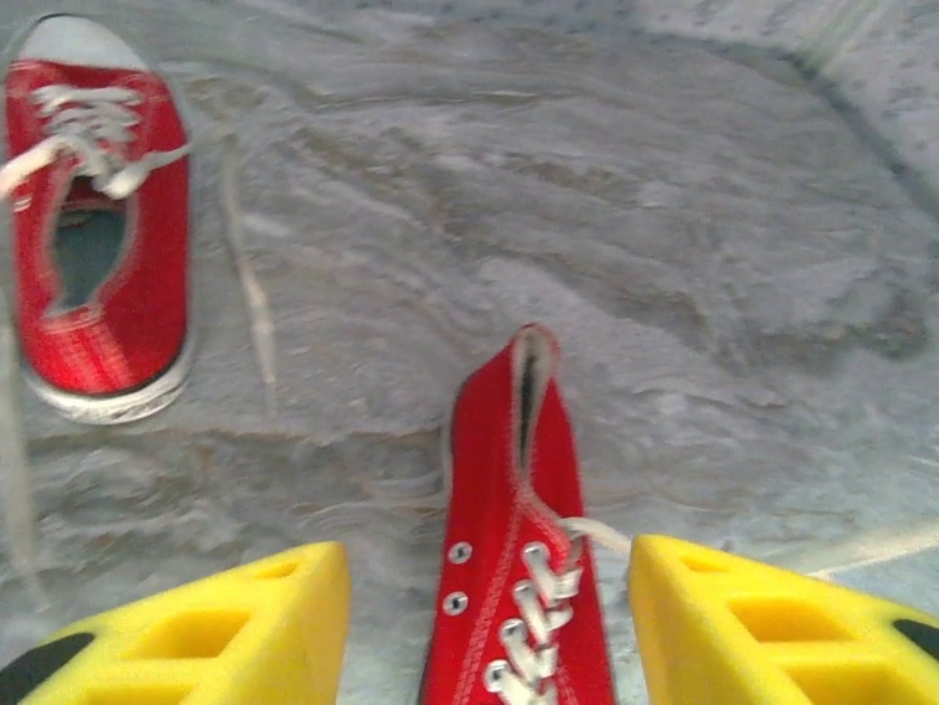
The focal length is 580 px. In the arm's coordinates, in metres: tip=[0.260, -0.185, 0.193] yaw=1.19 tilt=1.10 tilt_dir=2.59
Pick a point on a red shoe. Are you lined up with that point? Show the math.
Red shoe: at (520, 638)
Going straight down, the gripper lands at: (346, 686)
Error right in the image ≈ 0.054 m
Error up in the image ≈ 0.012 m
Image right, in the arm's axes = (cos(yaw), sin(yaw)) = (cos(1.19), sin(1.19)) = (0.372, 0.928)
Image up, in the arm's axes = (-sin(yaw), cos(yaw)) = (-0.928, 0.372)
Move = error right · image right + error up · image up = 0.054 · (0.372, 0.928) + 0.012 · (-0.928, 0.372) = (0.009, 0.055) m
New position = tip + move = (0.260, -0.185) + (0.009, 0.055) = (0.269, -0.130) m
Length of the move = √(0.009² + 0.055²) = 0.056 m
Lined up (within 0.02 m)? 0.056 ≥ 0.02, so no
